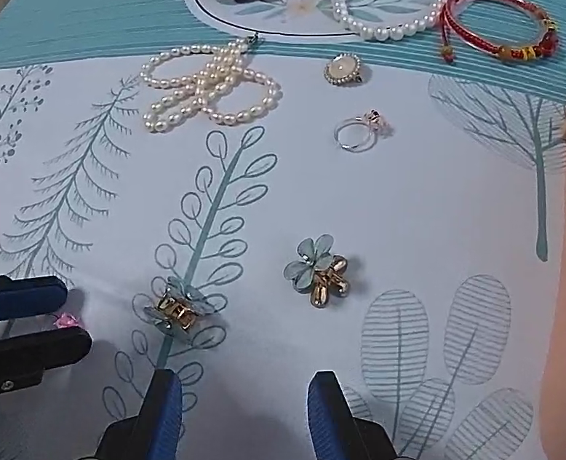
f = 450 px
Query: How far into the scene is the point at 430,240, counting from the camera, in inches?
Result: 6.2 inches
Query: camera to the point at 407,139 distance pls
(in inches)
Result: 7.1 inches
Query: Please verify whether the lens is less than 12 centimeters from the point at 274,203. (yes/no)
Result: no
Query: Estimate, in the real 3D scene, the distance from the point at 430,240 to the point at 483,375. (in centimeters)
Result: 5.2 centimeters
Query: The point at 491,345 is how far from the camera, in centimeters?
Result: 13.7 centimeters
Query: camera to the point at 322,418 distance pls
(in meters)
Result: 0.101 meters
